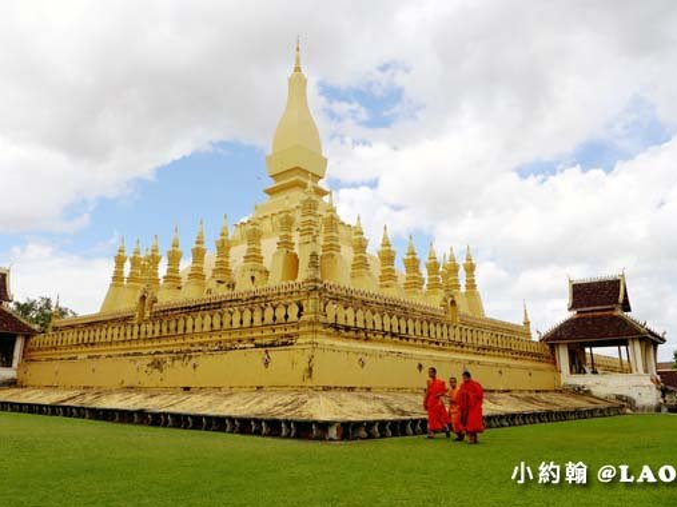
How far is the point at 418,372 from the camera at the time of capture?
1466 cm

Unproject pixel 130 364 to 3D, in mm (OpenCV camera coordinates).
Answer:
(-6037, 3231, 16172)

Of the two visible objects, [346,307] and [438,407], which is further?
[346,307]

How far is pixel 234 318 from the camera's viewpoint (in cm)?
1374

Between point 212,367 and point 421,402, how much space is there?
16.4ft

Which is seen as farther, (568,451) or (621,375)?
(621,375)

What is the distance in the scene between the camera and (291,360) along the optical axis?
38.9 feet

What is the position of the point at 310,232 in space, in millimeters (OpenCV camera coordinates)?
(-877, -641, 17541)

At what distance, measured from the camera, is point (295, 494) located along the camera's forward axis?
4.93m

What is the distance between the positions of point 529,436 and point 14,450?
8.41 metres

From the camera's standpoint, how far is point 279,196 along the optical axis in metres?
25.7

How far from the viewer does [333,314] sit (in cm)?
1262

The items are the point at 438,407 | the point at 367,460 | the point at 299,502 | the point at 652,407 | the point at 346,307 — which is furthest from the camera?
the point at 652,407

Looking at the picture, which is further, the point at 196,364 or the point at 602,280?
the point at 602,280

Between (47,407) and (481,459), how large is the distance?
13.0 m

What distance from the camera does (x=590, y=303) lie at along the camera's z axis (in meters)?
25.0

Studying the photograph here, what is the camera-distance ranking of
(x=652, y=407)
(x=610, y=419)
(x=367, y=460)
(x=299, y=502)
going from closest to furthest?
1. (x=299, y=502)
2. (x=367, y=460)
3. (x=610, y=419)
4. (x=652, y=407)

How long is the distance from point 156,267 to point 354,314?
12.9 metres

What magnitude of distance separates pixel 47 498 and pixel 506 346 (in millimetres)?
18000

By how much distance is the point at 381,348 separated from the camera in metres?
13.7

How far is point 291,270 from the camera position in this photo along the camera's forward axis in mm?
18030

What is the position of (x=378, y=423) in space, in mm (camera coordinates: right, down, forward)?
(687, 2945, 9844)

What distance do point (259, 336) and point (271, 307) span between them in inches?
28.7
